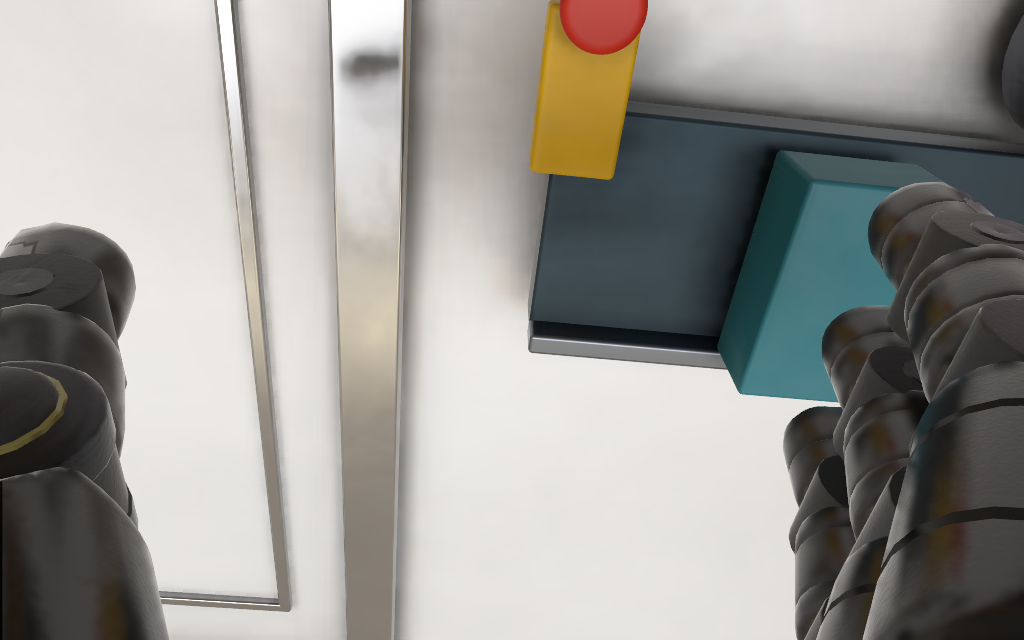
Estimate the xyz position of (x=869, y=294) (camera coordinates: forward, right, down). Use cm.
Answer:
(24.9, 13.0, -0.9)

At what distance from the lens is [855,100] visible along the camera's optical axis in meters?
0.294

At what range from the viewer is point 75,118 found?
29.7 centimetres

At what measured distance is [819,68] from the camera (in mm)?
287

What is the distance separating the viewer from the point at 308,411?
38.0cm

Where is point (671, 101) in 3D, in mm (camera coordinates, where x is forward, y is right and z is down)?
(294, 69, -94)

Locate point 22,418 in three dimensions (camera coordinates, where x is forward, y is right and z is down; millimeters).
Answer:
(89, -64, 13)

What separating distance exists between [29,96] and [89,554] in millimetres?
292

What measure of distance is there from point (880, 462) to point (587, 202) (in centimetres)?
18.0

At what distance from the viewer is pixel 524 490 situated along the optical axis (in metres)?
0.411

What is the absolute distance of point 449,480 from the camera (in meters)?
0.407

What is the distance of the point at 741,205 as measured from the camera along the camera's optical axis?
0.279 metres

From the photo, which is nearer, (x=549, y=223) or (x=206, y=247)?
(x=549, y=223)

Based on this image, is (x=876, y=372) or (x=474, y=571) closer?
(x=876, y=372)

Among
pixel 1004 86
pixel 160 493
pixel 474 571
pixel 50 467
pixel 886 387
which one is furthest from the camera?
pixel 474 571

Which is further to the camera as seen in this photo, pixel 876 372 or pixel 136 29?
pixel 136 29

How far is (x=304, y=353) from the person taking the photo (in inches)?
14.17

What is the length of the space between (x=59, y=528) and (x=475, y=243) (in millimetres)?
259

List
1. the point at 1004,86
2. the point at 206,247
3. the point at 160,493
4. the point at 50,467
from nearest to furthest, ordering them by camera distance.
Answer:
the point at 50,467 < the point at 1004,86 < the point at 206,247 < the point at 160,493

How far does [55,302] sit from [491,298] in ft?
0.768

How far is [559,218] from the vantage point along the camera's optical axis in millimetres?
282

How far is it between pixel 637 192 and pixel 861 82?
0.110m

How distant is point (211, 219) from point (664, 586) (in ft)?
1.174
